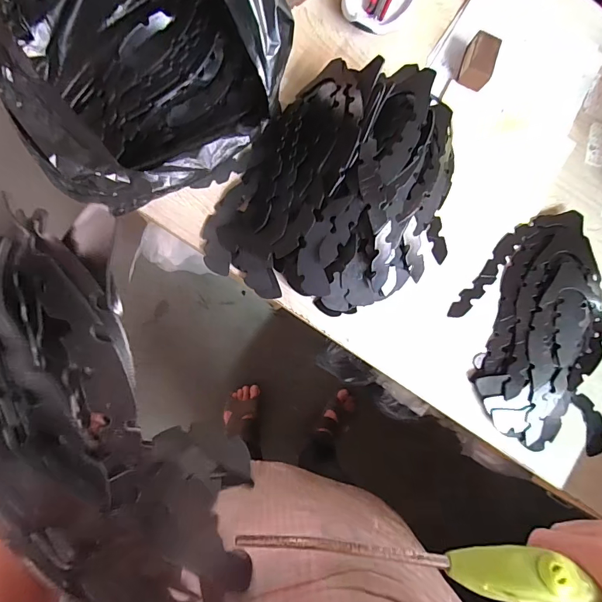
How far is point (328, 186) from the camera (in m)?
0.44
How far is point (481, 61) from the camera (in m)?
0.55
